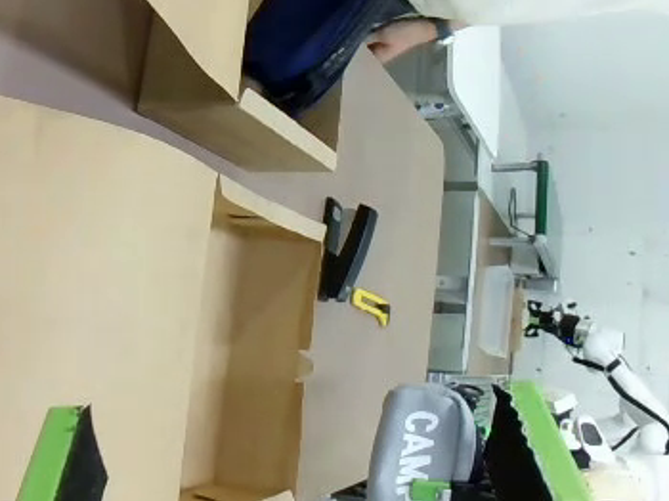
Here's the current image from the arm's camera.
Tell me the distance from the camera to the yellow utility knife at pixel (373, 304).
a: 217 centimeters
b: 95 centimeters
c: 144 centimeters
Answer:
b
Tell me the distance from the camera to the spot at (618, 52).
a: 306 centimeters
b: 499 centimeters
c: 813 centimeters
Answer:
a
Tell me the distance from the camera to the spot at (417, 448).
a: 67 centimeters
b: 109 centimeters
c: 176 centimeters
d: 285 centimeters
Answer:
a
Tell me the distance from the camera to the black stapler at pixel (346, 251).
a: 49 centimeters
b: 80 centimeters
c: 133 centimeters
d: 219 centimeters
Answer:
b
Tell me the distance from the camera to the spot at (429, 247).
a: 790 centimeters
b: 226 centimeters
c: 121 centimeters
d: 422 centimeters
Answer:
c
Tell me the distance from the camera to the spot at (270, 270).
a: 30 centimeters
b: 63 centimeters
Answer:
b
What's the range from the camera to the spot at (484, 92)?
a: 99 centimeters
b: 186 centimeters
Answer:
b
